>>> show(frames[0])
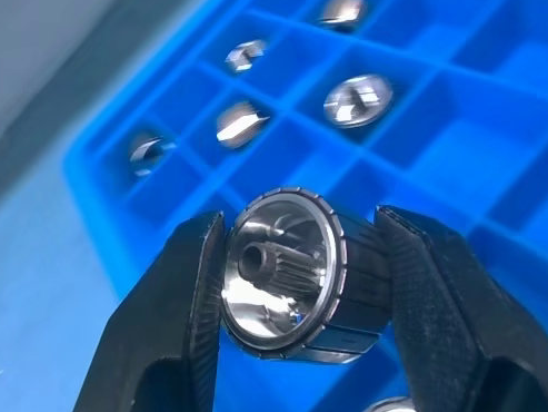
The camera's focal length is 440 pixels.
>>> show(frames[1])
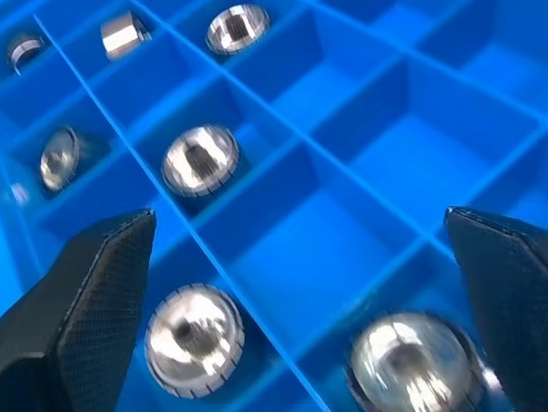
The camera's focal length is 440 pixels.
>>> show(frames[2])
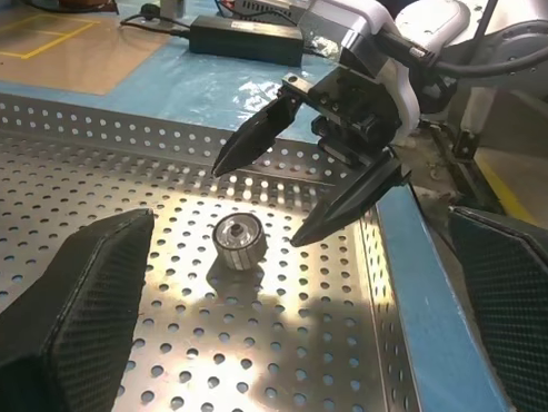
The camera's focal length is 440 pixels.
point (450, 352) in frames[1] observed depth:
11.9cm.
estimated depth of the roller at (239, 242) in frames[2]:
28.8cm.
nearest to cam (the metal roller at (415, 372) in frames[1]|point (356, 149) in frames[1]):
The metal roller at (415, 372) in frames[1].
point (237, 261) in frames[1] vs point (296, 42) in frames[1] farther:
Point (296, 42) in frames[1].
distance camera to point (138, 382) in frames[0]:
5.9cm.
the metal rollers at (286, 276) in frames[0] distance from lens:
9.1cm.
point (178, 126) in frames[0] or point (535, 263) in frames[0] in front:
Point (535, 263) in frames[0].
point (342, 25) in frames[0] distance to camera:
24.5cm.
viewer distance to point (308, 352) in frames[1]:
12.5cm.
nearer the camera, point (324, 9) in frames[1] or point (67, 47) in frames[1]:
Point (324, 9) in frames[1].
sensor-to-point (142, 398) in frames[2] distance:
20.8cm.
